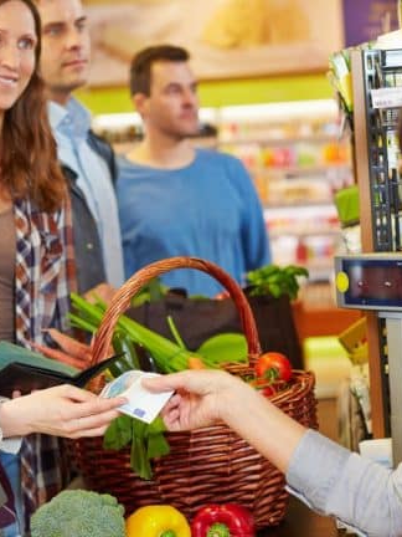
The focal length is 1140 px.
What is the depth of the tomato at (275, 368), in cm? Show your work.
Opposite edges: (254, 366), (292, 367)
Actual size ≈ 7.7 cm
Size in the image = √((292 − 254)² + (367 − 366)²) = 38 px
Depth = focal length × actual size / size in the image = 1140 × 7.7 / 38 = 231.0 cm
